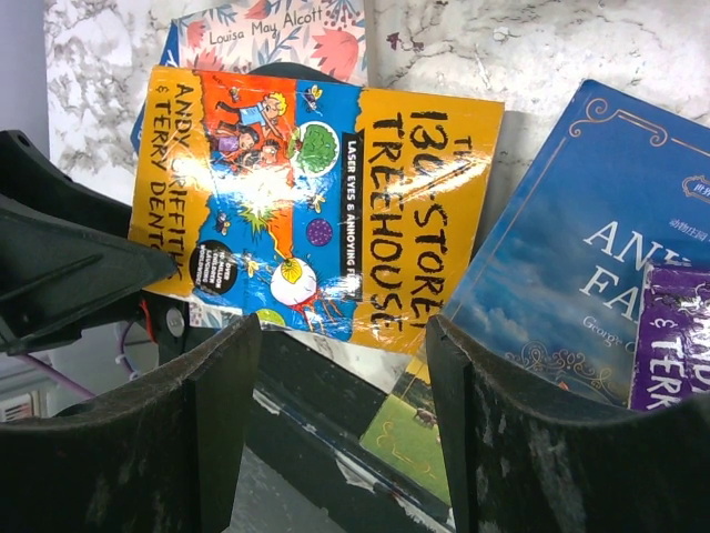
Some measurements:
Pixel (36, 258) has a depth from the camera of 8 inches.
Pixel (337, 337) has a depth from the camera of 9 inches.
Pixel (467, 92) has a depth from the camera of 9 inches.
Pixel (425, 405) has a depth from the camera of 9 inches.
